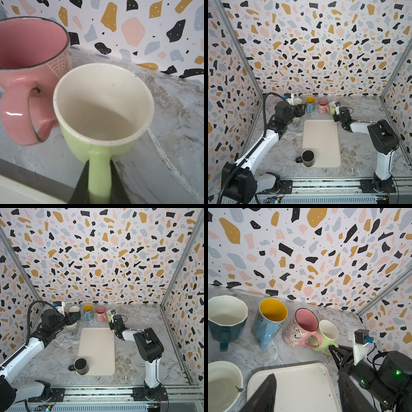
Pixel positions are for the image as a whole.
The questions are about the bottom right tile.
In this image, is the white mug at pixel (211, 386) less than 0.4 m from the tips of the fingers? -> yep
